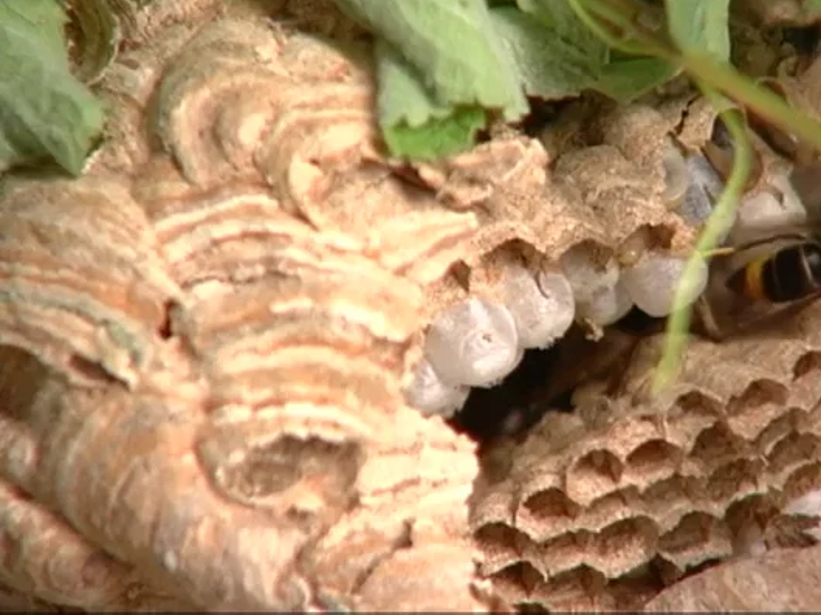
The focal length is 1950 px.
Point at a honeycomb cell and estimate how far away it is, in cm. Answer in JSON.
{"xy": [696, 541], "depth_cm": 21.4}
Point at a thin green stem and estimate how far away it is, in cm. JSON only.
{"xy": [702, 248], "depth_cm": 20.7}
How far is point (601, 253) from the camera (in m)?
0.209
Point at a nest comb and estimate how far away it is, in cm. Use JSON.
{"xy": [727, 436], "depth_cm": 21.2}
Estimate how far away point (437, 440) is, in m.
0.185
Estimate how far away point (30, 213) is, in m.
0.191
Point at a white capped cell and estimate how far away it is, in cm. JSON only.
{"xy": [473, 343], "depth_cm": 20.2}
